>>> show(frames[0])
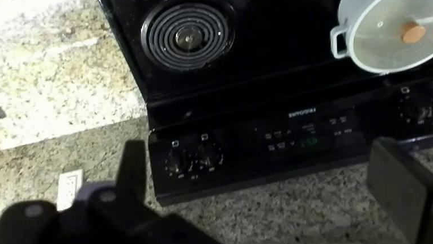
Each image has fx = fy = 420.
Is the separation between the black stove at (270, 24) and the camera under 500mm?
nope
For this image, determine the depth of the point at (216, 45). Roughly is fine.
roughly 986mm
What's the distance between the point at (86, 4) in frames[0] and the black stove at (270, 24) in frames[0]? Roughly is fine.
roughly 418mm
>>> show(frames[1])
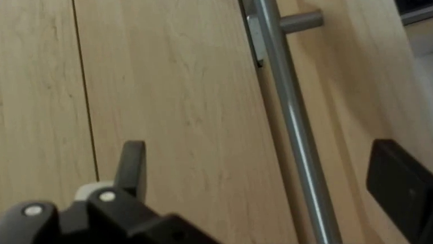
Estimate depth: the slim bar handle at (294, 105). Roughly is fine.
roughly 213mm
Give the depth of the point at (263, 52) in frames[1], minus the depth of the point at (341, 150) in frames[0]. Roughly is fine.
-366mm
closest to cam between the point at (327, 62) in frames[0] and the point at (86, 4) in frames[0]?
the point at (86, 4) in frames[0]
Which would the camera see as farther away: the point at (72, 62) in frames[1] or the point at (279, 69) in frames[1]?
the point at (72, 62) in frames[1]
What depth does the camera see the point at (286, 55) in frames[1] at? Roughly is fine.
roughly 219mm
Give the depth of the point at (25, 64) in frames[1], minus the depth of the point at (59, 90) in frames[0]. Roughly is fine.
-419mm
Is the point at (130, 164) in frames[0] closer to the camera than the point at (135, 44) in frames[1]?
yep
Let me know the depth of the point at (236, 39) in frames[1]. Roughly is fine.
roughly 568mm
